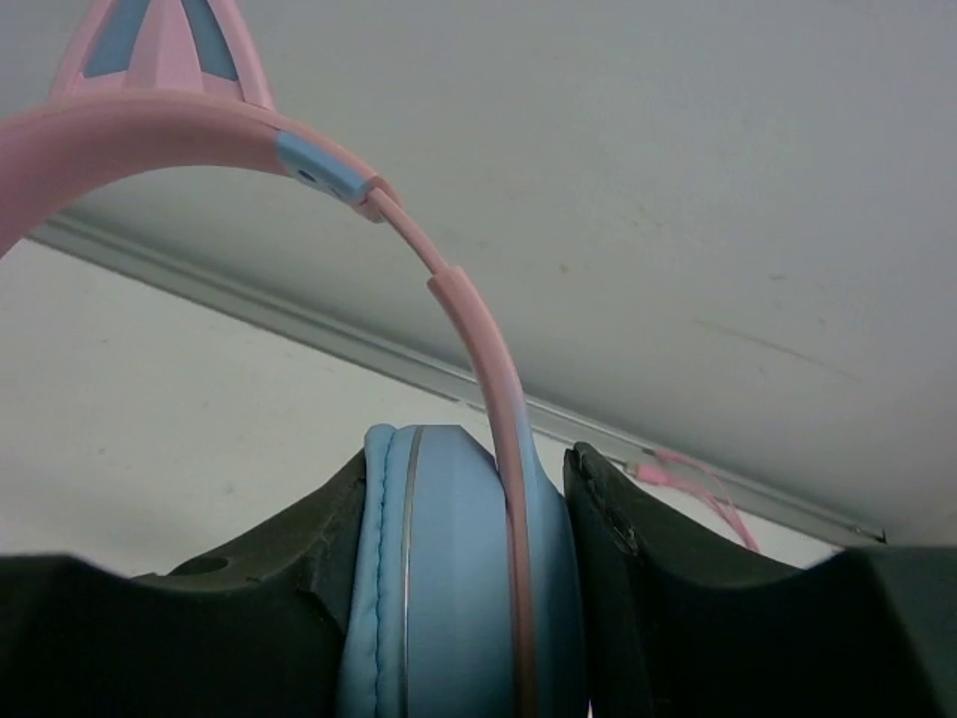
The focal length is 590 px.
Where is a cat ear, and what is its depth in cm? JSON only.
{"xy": [195, 45], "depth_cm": 13.4}
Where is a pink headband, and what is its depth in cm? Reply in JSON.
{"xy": [157, 112], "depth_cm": 12.4}
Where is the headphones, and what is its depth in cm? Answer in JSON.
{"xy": [467, 627], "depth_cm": 9.8}
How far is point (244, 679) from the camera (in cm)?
5.8
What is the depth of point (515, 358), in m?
0.62
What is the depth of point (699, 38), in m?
0.39
